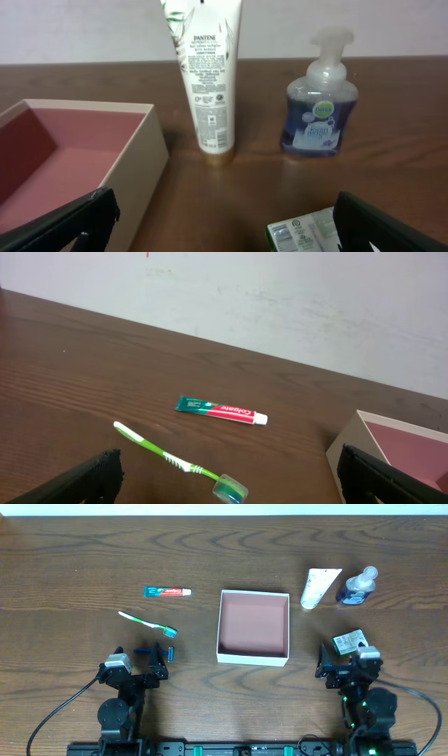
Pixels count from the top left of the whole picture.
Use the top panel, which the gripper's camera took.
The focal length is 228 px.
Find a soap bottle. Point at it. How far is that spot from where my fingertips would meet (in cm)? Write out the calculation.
Where the fingertips would meet: at (221, 208), depth ~ 9.5 cm
Soap bottle: at (318, 105), depth ~ 25.7 cm
Forward = object depth - fingertip depth = 25.7 - 9.5 = 16.2 cm
Right of the fingertips ~ 11.0 cm
Down from the fingertips ~ -5.7 cm
Distance = sqrt(forward**2 + right**2 + down**2) = sqrt(16.2**2 + 11.0**2 + (-5.7)**2) = 20.4 cm
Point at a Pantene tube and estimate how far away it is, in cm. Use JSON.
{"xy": [208, 77], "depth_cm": 23.6}
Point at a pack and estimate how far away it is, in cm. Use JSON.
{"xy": [305, 234], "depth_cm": 20.9}
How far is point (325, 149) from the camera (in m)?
0.302
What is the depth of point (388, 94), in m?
0.424
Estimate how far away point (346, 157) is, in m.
0.313
